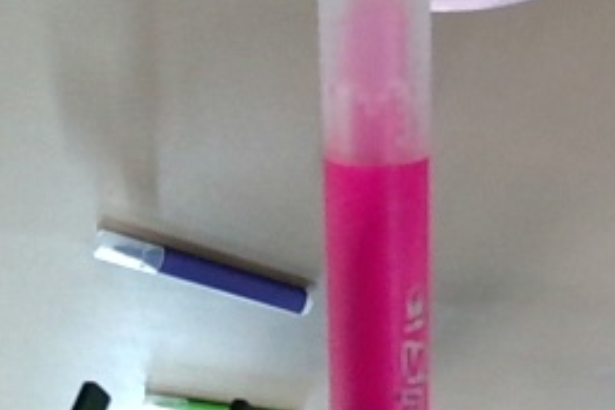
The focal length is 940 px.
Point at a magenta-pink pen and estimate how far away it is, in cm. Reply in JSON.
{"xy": [377, 372], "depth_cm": 13.6}
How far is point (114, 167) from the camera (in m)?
0.438
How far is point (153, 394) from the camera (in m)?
0.752
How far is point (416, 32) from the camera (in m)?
0.124
